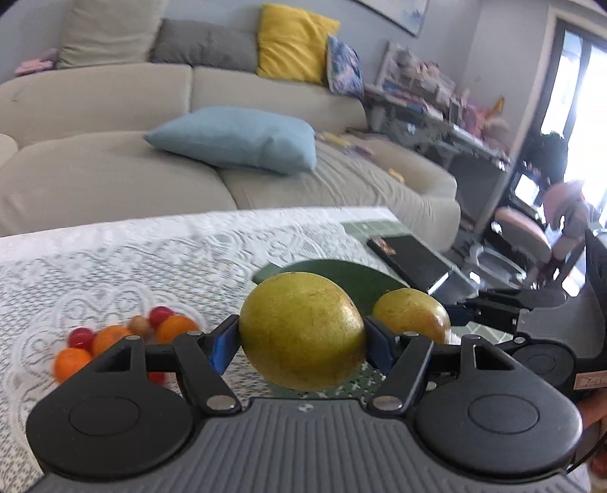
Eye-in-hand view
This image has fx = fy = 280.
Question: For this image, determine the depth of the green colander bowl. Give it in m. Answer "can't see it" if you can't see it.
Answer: 0.32 m.

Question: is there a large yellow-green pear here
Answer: Yep.

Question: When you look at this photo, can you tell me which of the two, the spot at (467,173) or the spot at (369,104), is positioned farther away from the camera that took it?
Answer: The spot at (467,173) is further.

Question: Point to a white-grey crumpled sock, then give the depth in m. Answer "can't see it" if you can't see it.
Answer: can't see it

